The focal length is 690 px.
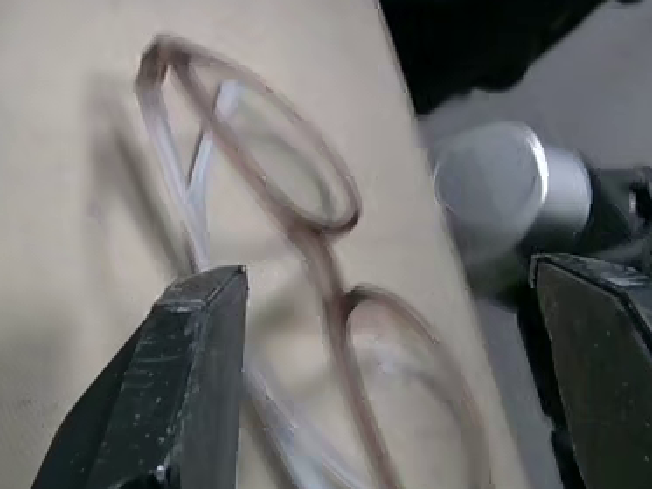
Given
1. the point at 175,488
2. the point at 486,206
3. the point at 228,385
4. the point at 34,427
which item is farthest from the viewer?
the point at 486,206

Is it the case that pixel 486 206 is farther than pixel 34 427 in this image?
Yes

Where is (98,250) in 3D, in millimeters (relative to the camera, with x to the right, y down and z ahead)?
(-46, 1, 141)

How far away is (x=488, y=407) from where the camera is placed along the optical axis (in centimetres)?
15.4

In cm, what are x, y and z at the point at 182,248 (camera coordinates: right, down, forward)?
(-3.0, 0.1, 14.7)

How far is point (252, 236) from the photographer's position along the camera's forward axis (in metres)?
0.15

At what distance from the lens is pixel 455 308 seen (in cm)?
16.4

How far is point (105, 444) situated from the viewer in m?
0.07

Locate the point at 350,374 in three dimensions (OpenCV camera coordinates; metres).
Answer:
(0.005, 0.027, 0.147)

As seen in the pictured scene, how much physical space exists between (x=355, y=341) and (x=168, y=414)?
0.09 m

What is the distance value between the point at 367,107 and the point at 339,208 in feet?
0.11

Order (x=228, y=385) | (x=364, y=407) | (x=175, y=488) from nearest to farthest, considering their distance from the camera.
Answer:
(x=175, y=488)
(x=228, y=385)
(x=364, y=407)

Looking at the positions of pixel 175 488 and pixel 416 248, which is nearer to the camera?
pixel 175 488

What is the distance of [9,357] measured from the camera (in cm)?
12.5

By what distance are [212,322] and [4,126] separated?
9.0cm

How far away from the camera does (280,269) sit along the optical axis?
6.00 inches

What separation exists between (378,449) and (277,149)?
0.238ft

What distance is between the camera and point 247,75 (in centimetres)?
17.4

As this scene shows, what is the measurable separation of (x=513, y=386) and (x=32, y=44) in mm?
136

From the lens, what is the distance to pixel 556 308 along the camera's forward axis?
10.3cm

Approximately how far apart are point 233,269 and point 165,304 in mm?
24

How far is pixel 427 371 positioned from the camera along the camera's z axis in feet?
0.50

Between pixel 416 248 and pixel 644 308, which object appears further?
pixel 416 248
